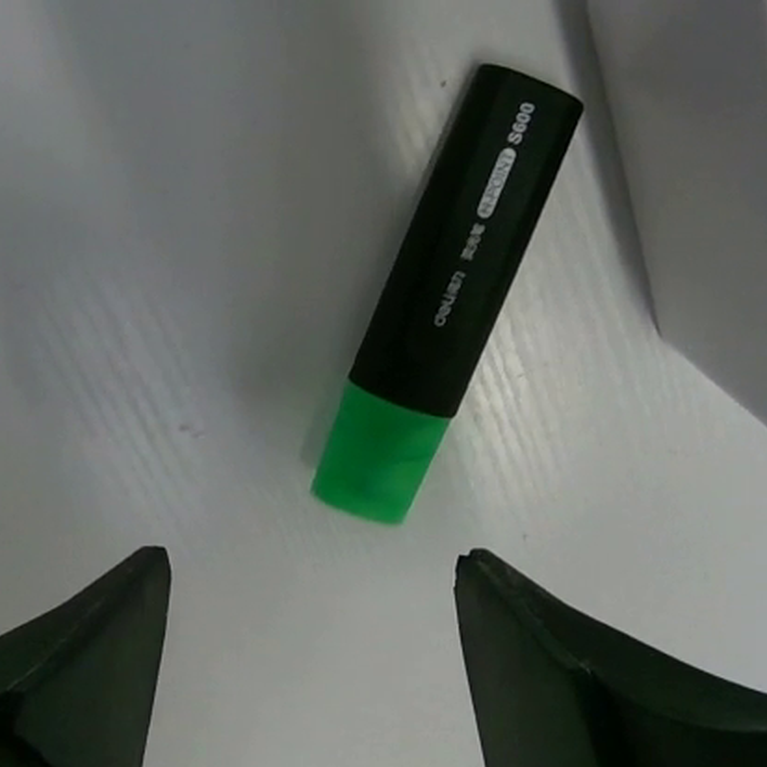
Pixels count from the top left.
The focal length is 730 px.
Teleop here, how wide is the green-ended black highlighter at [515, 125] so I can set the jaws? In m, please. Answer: 0.026 metres
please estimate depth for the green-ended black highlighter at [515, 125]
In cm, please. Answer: 14.6 centimetres
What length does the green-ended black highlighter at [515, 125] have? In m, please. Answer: 0.102 metres
